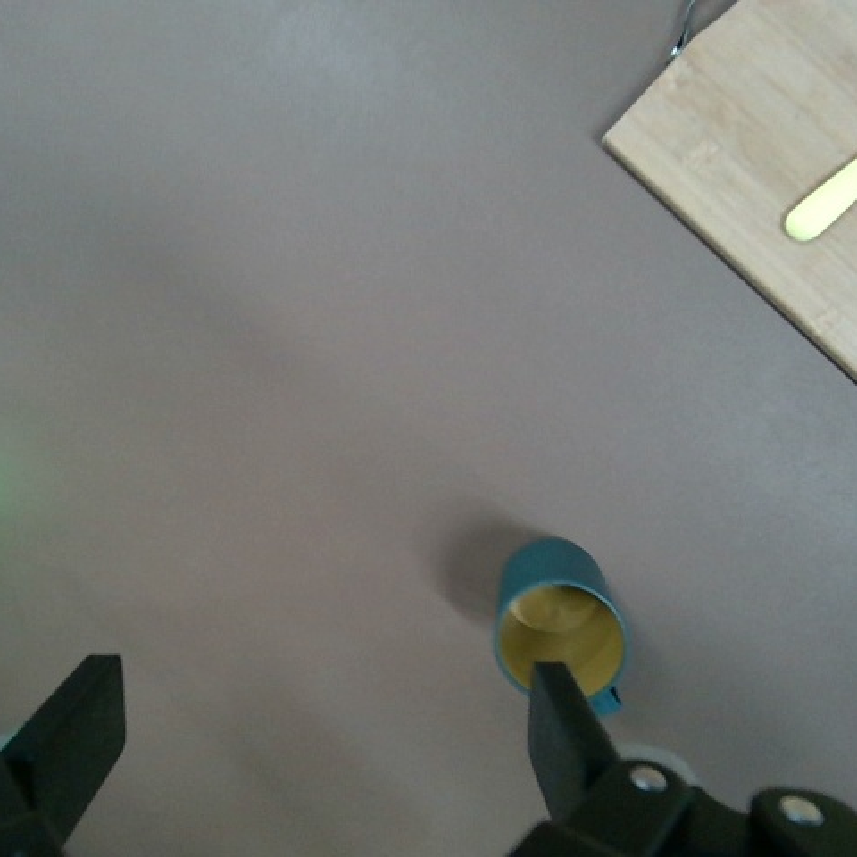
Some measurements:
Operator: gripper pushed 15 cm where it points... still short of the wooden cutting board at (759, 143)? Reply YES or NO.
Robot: YES
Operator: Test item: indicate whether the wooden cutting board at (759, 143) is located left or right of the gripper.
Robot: Easy: right.
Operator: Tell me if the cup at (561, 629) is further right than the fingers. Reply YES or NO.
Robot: YES
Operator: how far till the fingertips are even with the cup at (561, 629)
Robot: About 330 mm, forward only.
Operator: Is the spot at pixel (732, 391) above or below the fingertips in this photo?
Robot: In the photo, the spot at pixel (732, 391) is above the fingertips.
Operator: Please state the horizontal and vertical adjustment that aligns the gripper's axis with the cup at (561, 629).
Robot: It's 148 mm to the right and 108 mm down.
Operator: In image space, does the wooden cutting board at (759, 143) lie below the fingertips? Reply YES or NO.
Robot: NO.
